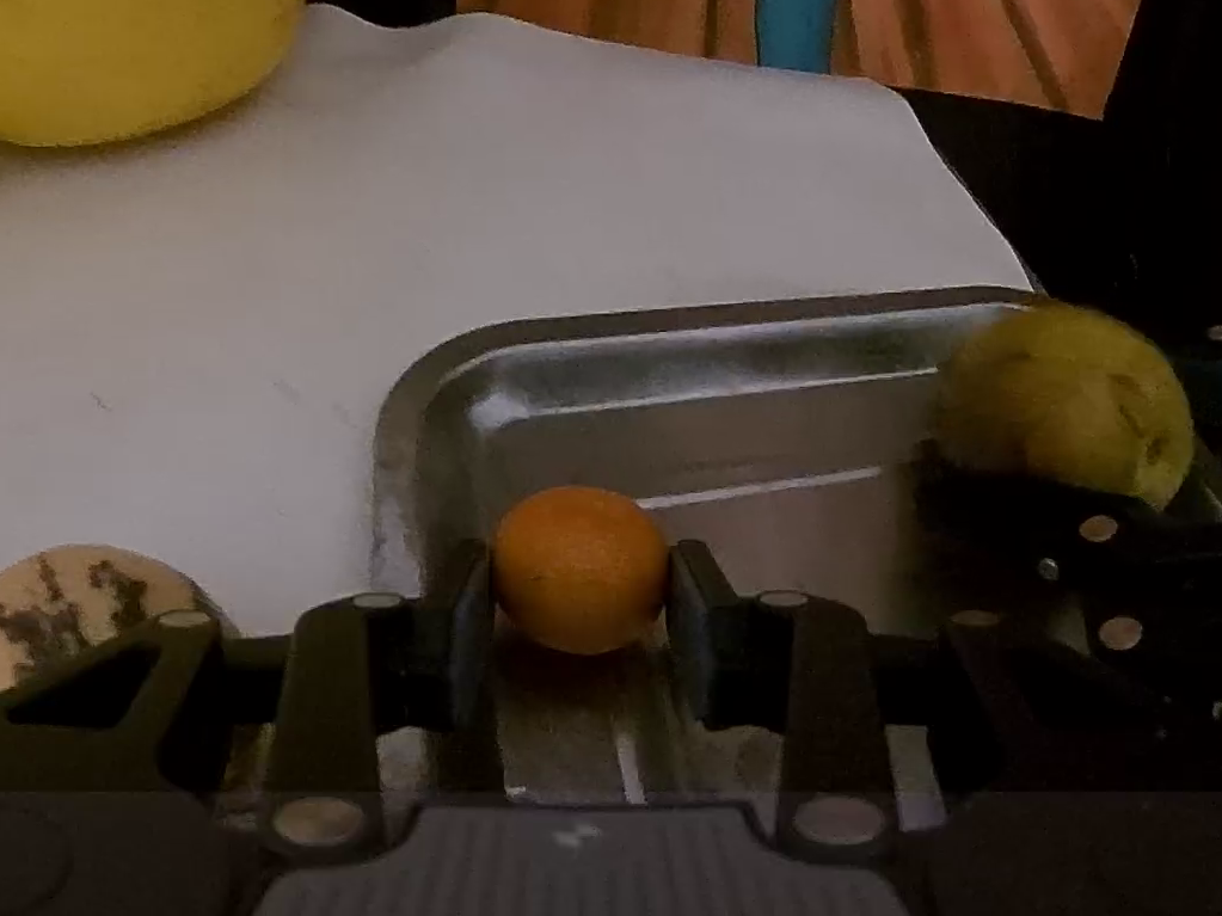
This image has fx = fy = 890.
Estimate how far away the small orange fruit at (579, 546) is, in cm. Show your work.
Physical size ≈ 3.0 cm
Opposite edges: (579, 485), (579, 655)
Size in pixels = 655 − 485 = 170 px
Depth = focal length × physical size ÷ size in pixels = 890 × 3.0 ÷ 170 = 15.7 cm
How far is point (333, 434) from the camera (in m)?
0.21
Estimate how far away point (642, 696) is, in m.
0.16
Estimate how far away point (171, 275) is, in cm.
25.7
